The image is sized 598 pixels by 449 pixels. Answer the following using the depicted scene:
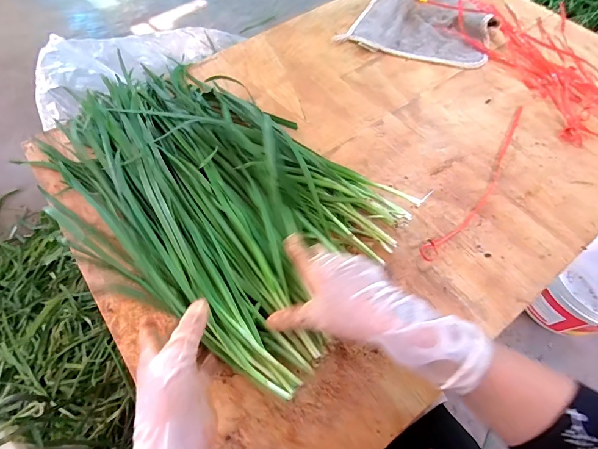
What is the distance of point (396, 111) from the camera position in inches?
21.28

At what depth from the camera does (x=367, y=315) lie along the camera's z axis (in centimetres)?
27.2

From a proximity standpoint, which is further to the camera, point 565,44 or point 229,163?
point 565,44

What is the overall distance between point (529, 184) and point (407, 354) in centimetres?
34.6

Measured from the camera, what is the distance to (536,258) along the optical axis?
419mm

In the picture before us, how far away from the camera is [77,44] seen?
2.308 ft

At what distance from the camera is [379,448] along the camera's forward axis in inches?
12.77

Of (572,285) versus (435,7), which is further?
(572,285)

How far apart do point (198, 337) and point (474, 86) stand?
56.4cm

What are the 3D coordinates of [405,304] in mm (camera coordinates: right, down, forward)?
(87, 66, 284)

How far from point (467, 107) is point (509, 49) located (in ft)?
0.549

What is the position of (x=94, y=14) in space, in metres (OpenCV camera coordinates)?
(-0.999, -1.026, 1.697)

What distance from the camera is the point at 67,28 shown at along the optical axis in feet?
5.317

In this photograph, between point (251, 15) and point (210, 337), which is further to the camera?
point (251, 15)

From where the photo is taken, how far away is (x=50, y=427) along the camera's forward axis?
66.2cm

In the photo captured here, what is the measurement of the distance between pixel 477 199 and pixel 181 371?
40.7cm

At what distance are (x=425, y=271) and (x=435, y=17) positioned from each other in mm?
515

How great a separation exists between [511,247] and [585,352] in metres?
0.706

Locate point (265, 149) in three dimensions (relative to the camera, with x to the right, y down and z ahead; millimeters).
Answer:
(-40, -92, 421)

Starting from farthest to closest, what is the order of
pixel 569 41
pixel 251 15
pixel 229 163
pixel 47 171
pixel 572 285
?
1. pixel 251 15
2. pixel 572 285
3. pixel 569 41
4. pixel 47 171
5. pixel 229 163

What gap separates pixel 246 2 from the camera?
1720 millimetres

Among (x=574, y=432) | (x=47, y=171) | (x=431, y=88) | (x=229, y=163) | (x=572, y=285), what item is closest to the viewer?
(x=574, y=432)

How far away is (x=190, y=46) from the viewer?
870 mm
